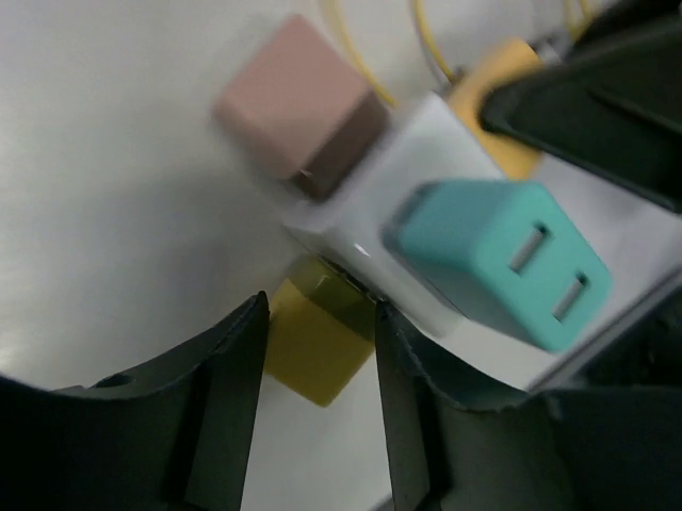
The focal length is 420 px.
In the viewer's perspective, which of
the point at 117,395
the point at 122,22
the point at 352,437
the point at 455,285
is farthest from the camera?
the point at 352,437

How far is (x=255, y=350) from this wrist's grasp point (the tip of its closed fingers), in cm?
3.3

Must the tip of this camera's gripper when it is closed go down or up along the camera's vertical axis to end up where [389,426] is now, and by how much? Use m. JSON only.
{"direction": "down", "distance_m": 0.028}

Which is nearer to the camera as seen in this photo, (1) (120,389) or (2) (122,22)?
(1) (120,389)

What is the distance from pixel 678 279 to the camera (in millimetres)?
422

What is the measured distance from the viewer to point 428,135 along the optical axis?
0.13 metres

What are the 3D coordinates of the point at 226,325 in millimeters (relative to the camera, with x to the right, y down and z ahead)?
(-31, 18, 113)

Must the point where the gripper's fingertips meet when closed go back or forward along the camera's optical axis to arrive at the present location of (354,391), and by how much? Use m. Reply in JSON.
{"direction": "forward", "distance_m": 0.060}

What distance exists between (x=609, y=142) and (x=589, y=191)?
193 mm

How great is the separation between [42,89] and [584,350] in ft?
1.26

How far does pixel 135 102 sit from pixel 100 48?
18 mm

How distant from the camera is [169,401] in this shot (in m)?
0.06

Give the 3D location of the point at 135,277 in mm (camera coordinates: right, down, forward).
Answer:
(-72, 7, 147)

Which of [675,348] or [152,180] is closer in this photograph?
[152,180]

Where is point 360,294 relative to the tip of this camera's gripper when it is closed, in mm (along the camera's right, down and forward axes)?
(14, -4, 4)

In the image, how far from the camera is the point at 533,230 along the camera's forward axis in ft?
0.30

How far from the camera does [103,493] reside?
0.05m

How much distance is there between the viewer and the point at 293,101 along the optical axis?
0.416ft

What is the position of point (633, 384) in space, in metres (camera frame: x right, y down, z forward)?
(0.261, 0.113, 0.366)

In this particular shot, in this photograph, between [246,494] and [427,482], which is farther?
[246,494]

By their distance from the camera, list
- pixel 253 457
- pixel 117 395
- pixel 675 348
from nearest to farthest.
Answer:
pixel 117 395, pixel 253 457, pixel 675 348

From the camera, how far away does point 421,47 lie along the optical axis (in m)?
0.20

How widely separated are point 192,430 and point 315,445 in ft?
0.46

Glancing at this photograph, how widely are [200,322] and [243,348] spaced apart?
5.8 centimetres

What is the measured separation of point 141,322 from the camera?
0.15 meters

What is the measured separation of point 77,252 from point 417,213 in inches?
4.34

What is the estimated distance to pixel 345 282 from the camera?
0.15 metres
